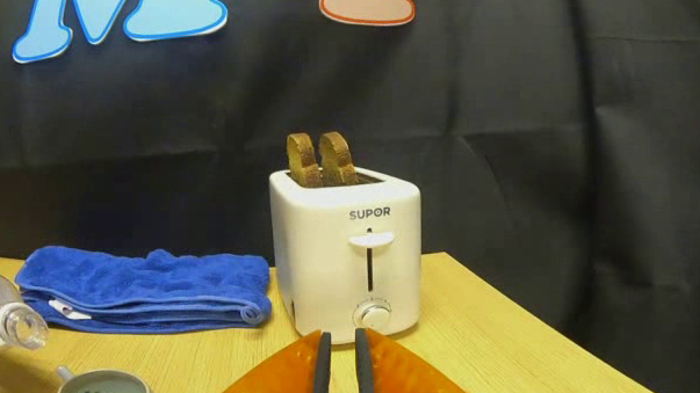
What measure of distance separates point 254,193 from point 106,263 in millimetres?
240

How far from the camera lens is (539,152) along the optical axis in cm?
51.0

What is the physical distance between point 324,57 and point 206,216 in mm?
307

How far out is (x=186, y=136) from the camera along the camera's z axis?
461 millimetres

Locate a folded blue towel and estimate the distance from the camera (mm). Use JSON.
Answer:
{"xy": [145, 286], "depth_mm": 365}

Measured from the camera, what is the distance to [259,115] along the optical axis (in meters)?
0.486

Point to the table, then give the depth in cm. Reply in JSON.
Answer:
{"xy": [522, 373], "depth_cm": 24.6}

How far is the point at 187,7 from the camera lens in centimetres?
41.5

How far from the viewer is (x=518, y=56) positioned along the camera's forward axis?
0.507 meters

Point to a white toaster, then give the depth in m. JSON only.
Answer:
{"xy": [346, 257], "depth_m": 0.297}

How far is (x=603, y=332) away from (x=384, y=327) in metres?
0.385

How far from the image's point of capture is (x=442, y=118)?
56.0 cm

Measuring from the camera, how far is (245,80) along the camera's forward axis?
469 mm

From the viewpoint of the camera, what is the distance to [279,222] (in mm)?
367

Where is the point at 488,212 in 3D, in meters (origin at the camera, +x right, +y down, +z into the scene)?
(0.219, 0.031, 0.561)

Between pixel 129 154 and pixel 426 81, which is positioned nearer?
pixel 129 154

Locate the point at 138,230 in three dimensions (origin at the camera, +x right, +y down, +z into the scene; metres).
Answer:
(-0.301, 0.059, 0.470)

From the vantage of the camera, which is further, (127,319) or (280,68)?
(280,68)

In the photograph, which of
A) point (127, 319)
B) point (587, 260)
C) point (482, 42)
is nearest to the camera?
point (127, 319)

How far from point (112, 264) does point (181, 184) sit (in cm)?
16.0
